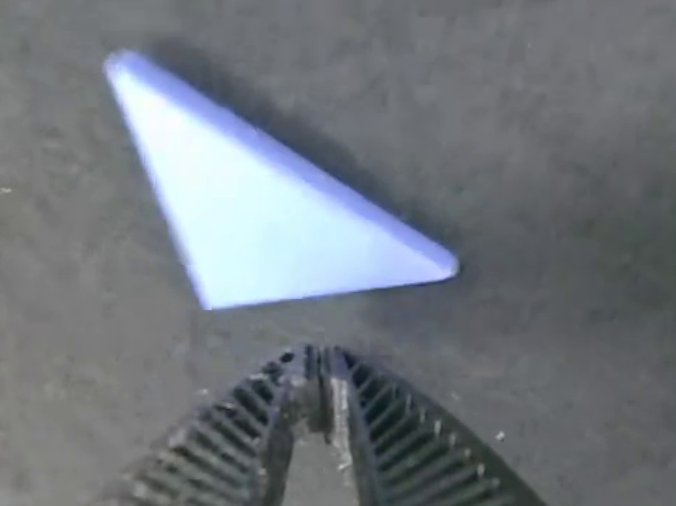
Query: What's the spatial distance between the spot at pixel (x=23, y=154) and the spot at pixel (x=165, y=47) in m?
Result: Roughly 0.036 meters.
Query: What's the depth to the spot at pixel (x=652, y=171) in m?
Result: Roughly 0.108 meters.
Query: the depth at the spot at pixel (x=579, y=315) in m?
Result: Roughly 0.124 meters.
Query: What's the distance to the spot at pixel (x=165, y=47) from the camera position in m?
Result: Roughly 0.108 meters.
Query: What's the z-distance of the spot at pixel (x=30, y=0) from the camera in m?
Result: Roughly 0.107 meters.
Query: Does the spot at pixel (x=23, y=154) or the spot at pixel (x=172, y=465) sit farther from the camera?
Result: The spot at pixel (x=23, y=154).
